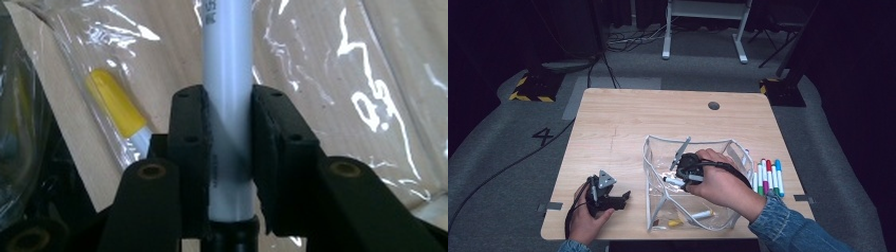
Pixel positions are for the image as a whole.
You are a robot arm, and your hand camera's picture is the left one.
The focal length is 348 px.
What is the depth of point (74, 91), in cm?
22.7
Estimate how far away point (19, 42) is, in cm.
23.4
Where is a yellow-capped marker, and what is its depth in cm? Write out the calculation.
Position in the image: (117, 106)
Edge pixels: (110, 117), (131, 102)
Apparent size = sqrt((131 - 110)**2 + (117 - 102)**2) = 26 px
True size ~ 1.6 cm
Depth = focal length * true size / apparent size = 348 * 1.6 / 26 = 21.4 cm
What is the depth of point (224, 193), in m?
0.096
